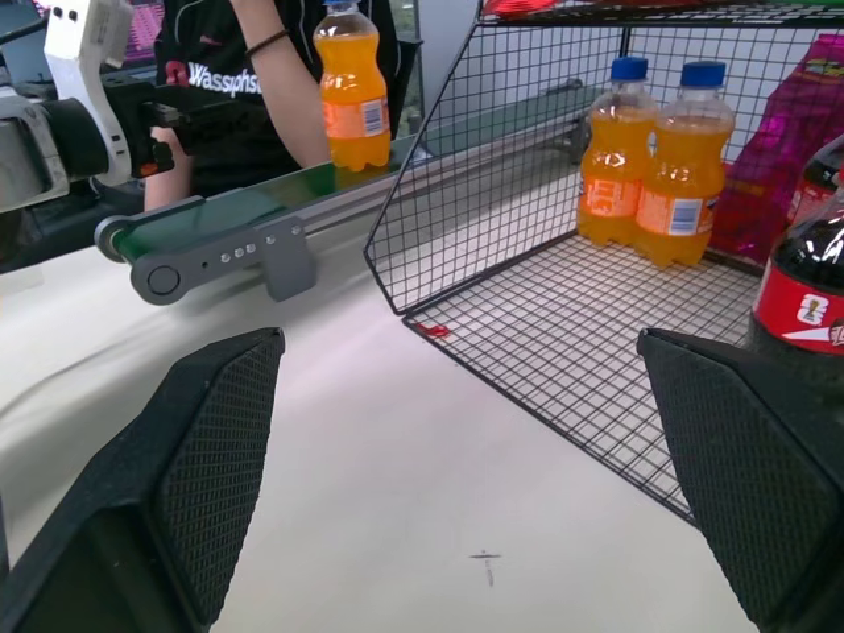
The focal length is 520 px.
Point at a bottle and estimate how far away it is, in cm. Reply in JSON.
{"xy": [683, 178], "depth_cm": 40.3}
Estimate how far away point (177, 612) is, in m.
0.06
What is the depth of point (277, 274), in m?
0.44
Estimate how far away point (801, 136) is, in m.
0.43
